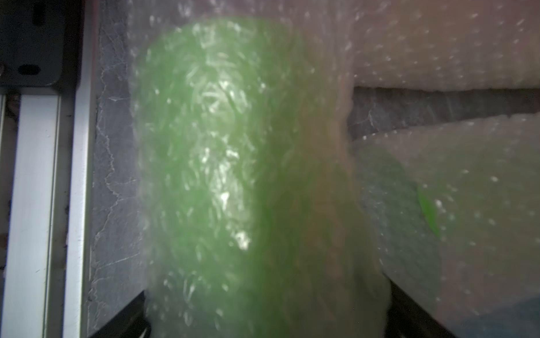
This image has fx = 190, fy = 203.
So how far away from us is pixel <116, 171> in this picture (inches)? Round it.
approx. 5 inches
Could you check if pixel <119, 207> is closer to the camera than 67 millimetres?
no
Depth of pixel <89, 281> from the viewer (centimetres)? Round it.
approx. 11 centimetres
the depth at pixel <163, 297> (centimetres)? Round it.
approx. 6 centimetres
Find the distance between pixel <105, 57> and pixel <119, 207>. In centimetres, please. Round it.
approx. 9 centimetres
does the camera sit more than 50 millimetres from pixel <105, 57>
yes
